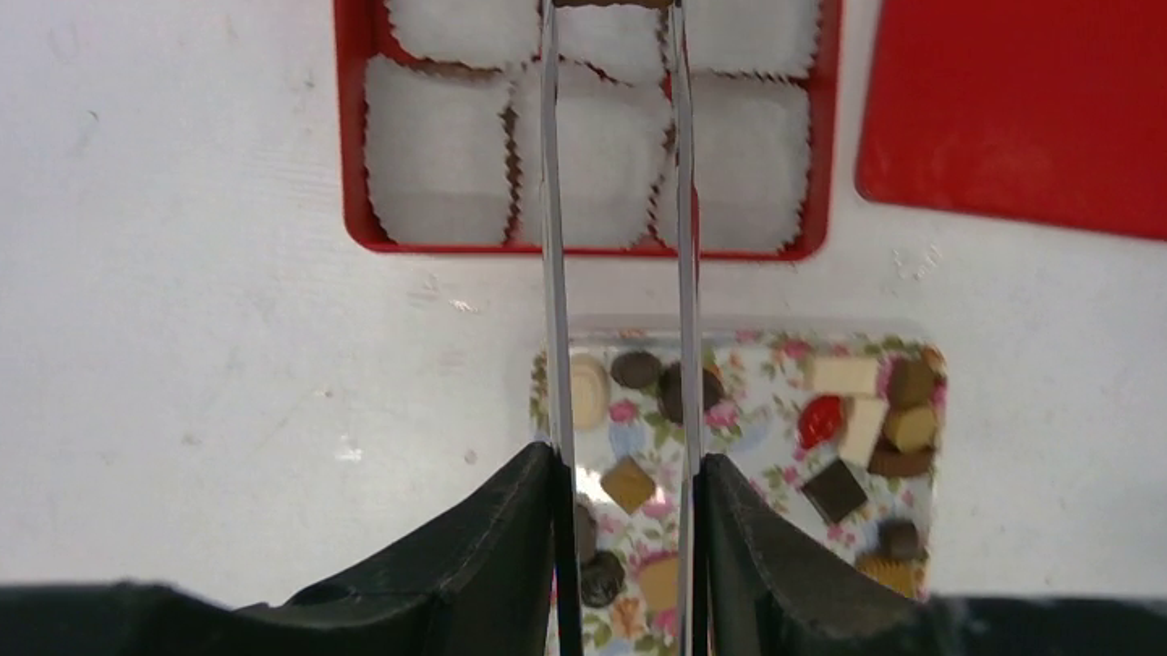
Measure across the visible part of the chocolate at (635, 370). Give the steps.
Actual size ≈ 2.6 cm
Edges: (611, 370), (662, 370)
Apparent size = 662 - 611 = 51 px
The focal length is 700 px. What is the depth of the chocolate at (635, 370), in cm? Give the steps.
Distance = focal length · actual size / apparent size = 700 · 2.6 / 51 = 35.7 cm
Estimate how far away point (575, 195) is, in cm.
31.9
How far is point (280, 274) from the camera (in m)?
0.335
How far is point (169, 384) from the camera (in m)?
0.340
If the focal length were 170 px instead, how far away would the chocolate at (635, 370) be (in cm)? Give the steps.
Distance = focal length · actual size / apparent size = 170 · 2.6 / 51 = 8.7 cm
